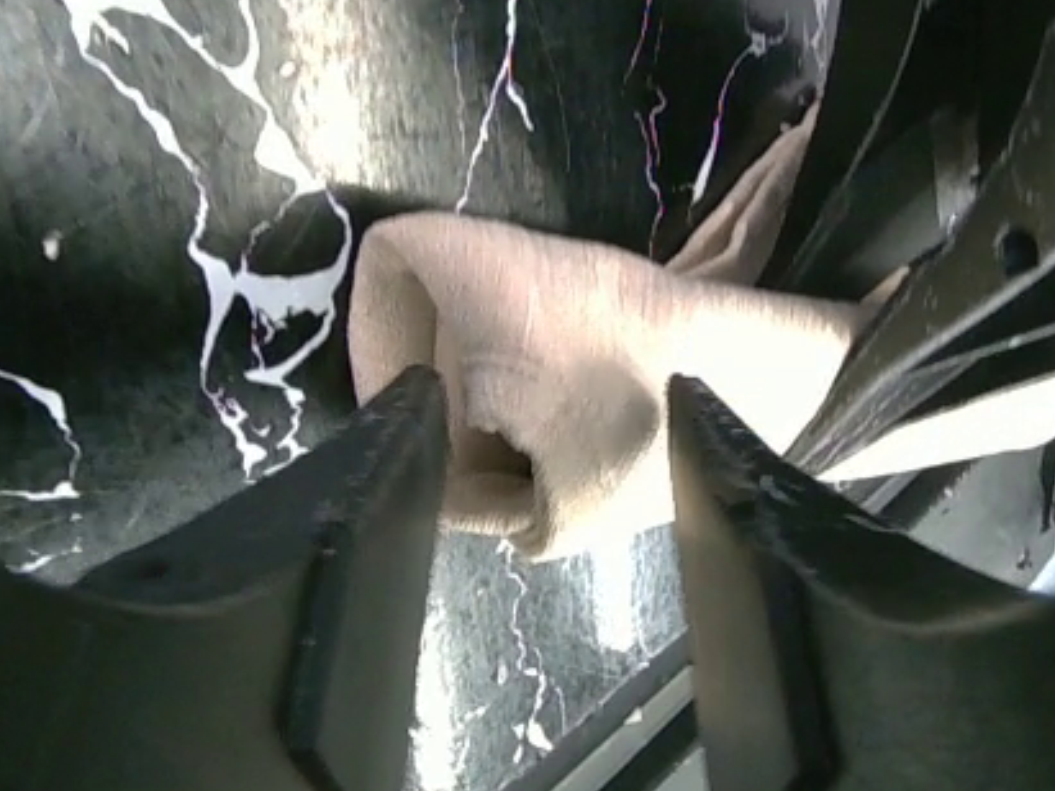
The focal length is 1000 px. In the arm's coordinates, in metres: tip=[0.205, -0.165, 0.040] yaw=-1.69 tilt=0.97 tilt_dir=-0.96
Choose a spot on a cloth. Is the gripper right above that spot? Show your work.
Cloth: at (555, 337)
Where the gripper would land: (506, 372)
Gap right in the image: about 0.010 m
Gap up in the image: about 0.004 m
Image right, in the arm's axes = (cos(yaw), sin(yaw)) = (cos(-1.69), sin(-1.69)) = (-0.119, -0.993)
Image up, in the arm's axes = (-sin(yaw), cos(yaw)) = (0.993, -0.119)
Move = gap right * image right + gap up * image up = 0.010 * (-0.119, -0.993) + 0.004 * (0.993, -0.119) = (0.003, -0.010) m
New position = tip + move = (0.205, -0.165) + (0.003, -0.010) = (0.208, -0.175) m
Distance to move = sqrt(0.003^2 + (-0.010)^2) = 0.010 m
Lined up (within 0.02 m)? 0.010 < 0.02, so yes
